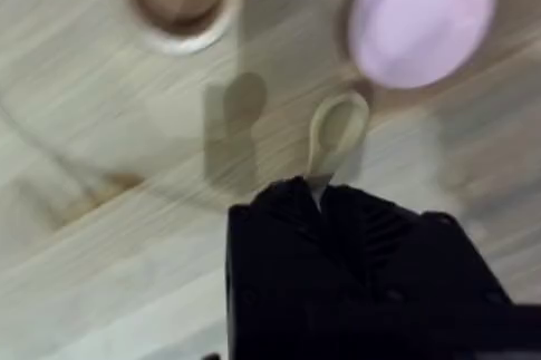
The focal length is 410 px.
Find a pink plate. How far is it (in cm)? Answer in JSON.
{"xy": [425, 3], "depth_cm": 23.4}
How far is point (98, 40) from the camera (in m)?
0.238
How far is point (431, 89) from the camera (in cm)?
26.1
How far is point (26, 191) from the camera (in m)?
0.276
